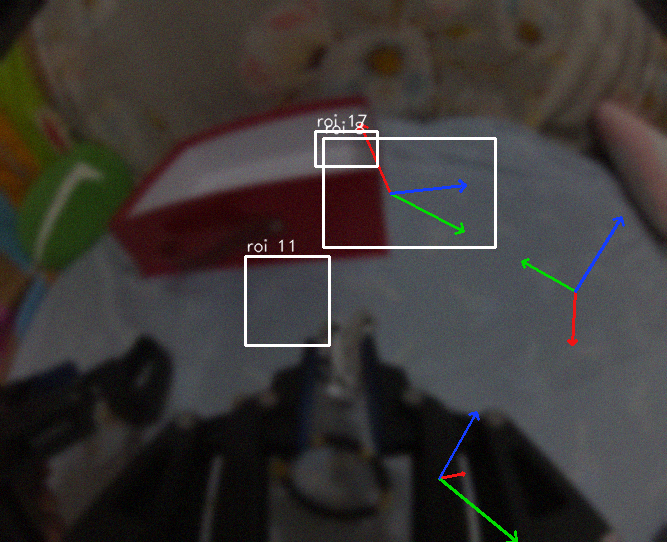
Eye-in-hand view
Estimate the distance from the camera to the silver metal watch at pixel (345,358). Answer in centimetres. 11 cm
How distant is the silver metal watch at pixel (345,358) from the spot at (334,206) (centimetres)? 14 cm
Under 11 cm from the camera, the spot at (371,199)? Nope
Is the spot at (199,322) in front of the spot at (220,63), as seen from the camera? Yep
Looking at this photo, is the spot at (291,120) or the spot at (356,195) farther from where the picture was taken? The spot at (291,120)
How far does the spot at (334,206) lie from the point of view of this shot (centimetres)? 22 cm
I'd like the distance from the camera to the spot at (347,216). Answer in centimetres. 23 cm
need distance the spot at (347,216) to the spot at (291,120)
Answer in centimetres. 25 cm
